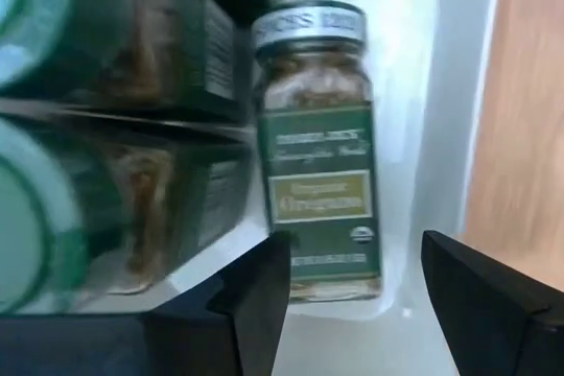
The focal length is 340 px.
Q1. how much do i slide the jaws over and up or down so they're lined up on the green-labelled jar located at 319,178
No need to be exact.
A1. 13 millimetres left; 20 millimetres up.

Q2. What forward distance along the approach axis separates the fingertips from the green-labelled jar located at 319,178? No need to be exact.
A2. 14 millimetres.

